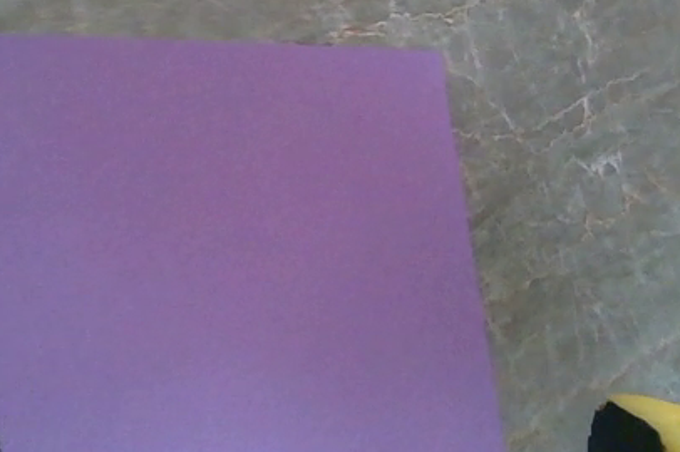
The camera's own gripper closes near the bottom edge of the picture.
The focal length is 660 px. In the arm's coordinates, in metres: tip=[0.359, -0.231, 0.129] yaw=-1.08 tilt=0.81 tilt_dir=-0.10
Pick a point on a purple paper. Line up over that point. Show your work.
Purple paper: pixel (220, 322)
Going straight down, the gripper lands at: (91, 377)
Error right in the image ≈ 0.040 m
Error up in the image ≈ 0.016 m
Image right, in the arm's axes = (cos(yaw), sin(yaw)) = (cos(-1.08), sin(-1.08)) = (0.471, -0.882)
Image up, in the arm's axes = (-sin(yaw), cos(yaw)) = (0.882, 0.471)
Move = error right × image right + error up × image up = 0.040 × (0.471, -0.882) + 0.016 × (0.882, 0.471) = (0.033, -0.028) m
Target = tip + move = (0.359, -0.231) + (0.033, -0.028) = (0.392, -0.259) m
Length of the move = √(0.033² + (-0.028)²) = 0.043 m
Lined up before the move (within 0.02 m)? 0.043 ≥ 0.02, so no
